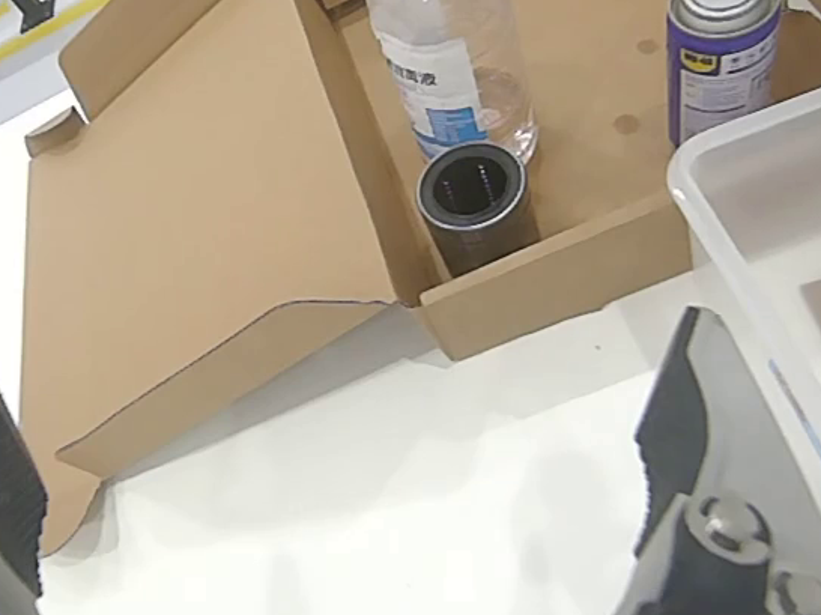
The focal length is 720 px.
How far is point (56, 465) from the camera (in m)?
0.415
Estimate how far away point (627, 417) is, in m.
0.322
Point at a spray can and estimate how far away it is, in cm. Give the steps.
Position in the image: (724, 17)
Edges: (668, 42), (776, 46)
Span in the image = √((776 − 668)² + (46 − 42)²) = 108 px
True span ≈ 4.4 cm
Distance from the camera = focal length × true span ÷ span in the image = 720 × 4.4 ÷ 108 = 29.3 cm
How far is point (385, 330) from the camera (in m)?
0.390
